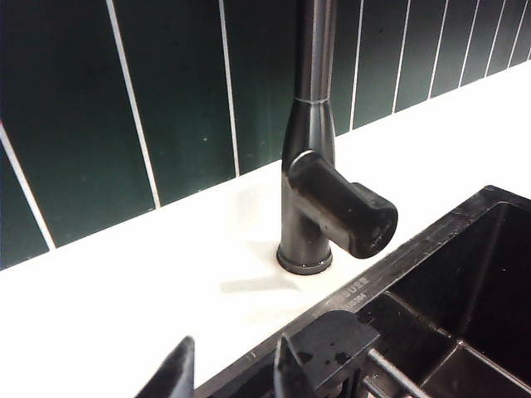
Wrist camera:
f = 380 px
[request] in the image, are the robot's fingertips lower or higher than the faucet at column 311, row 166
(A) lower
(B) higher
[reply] (A) lower
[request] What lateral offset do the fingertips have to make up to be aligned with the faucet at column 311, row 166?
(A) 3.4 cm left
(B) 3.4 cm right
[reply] (B) 3.4 cm right
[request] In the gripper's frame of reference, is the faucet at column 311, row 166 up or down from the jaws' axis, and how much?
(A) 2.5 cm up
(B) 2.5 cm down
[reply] (B) 2.5 cm down
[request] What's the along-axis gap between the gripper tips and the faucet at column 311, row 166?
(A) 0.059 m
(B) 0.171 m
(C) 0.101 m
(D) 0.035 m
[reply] (B) 0.171 m
